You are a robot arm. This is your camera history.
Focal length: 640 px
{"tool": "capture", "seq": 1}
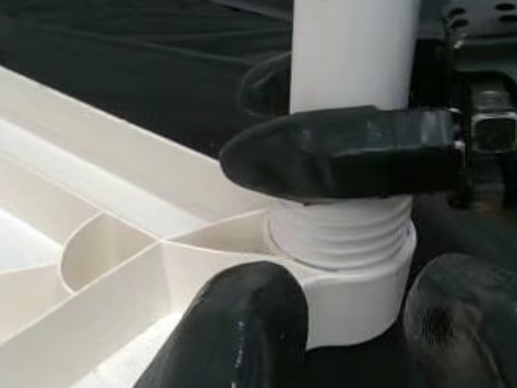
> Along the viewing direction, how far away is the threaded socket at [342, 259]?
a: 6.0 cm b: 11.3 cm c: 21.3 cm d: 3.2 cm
c: 21.3 cm
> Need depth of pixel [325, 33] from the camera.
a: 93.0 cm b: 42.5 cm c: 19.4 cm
c: 19.4 cm
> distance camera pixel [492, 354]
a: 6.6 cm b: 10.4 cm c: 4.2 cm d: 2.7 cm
a: 6.6 cm
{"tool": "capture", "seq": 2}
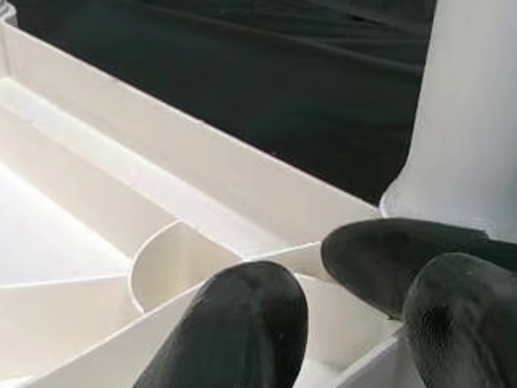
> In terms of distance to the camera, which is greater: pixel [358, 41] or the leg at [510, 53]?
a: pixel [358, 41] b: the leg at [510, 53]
a: pixel [358, 41]
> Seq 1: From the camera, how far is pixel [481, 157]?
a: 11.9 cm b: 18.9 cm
b: 18.9 cm
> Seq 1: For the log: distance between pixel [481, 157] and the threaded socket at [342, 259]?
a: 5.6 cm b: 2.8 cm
a: 5.6 cm
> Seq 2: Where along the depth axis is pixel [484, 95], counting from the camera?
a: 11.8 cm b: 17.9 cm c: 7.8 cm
b: 17.9 cm
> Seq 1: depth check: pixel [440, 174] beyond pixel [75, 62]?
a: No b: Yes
a: No
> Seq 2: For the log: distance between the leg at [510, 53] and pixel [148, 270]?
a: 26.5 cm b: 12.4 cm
b: 12.4 cm
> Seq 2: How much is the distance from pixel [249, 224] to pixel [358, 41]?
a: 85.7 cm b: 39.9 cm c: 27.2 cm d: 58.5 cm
c: 27.2 cm
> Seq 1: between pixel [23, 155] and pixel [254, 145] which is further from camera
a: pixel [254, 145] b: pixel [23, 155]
b: pixel [23, 155]
